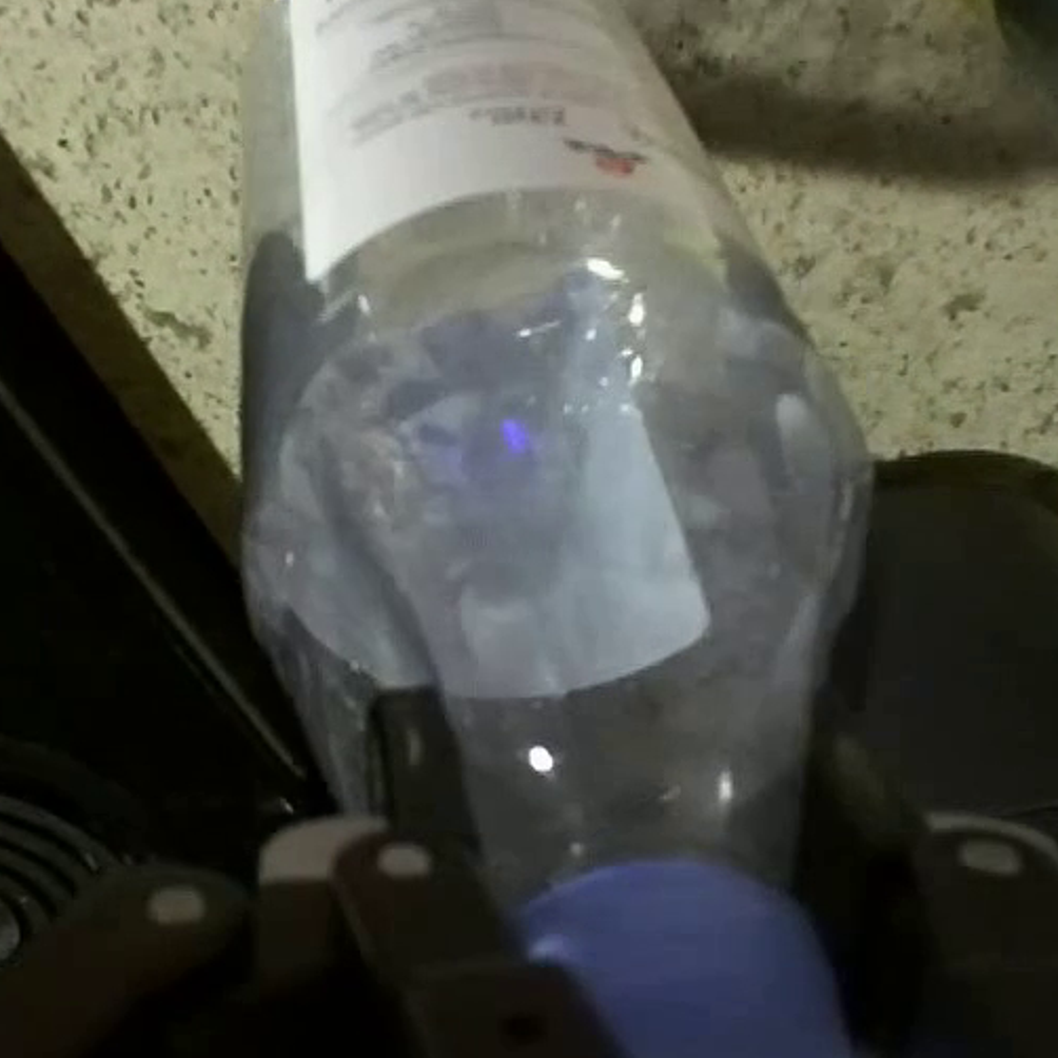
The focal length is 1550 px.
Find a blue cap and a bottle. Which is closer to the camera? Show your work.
Blue cap: at (688, 949), depth ≈ 13.8 cm
Bottle: at (555, 464), depth ≈ 16.6 cm
Comparison: 13.8 < 16.6
Closer to the camera: blue cap
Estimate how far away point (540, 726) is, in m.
0.157
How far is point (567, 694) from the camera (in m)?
0.157
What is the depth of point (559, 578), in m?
0.161
